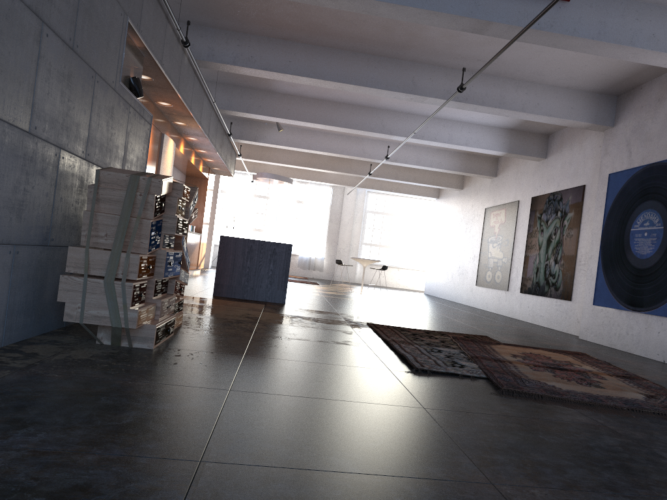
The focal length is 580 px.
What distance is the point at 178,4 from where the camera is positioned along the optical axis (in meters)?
7.82

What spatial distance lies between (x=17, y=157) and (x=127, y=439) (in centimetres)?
214

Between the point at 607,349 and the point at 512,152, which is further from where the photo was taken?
the point at 512,152

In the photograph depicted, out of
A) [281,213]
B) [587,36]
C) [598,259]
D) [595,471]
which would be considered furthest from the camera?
[281,213]

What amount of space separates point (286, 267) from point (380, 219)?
14.6m

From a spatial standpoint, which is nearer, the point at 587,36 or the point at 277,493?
the point at 277,493

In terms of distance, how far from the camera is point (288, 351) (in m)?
4.70

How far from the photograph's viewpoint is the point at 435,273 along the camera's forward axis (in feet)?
65.4

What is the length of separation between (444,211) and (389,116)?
27.7ft

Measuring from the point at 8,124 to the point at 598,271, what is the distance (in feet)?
27.3

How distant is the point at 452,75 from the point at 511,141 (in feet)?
11.8

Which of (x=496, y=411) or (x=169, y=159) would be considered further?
(x=169, y=159)

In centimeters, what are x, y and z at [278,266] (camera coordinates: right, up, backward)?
(-127, -6, -921)

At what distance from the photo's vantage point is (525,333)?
9199 mm

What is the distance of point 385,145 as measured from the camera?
14.7 metres

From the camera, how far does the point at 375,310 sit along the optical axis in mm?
10077

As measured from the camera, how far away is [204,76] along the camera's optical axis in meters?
11.0

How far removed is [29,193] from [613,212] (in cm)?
805

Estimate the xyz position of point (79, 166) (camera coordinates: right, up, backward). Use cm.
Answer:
(-215, 74, -446)

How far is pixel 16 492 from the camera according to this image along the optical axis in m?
1.66

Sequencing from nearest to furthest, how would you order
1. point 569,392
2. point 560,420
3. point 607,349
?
point 560,420, point 569,392, point 607,349

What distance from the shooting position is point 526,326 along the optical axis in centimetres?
1080

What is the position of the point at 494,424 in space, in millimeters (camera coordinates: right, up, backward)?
(742, -880, -3127)
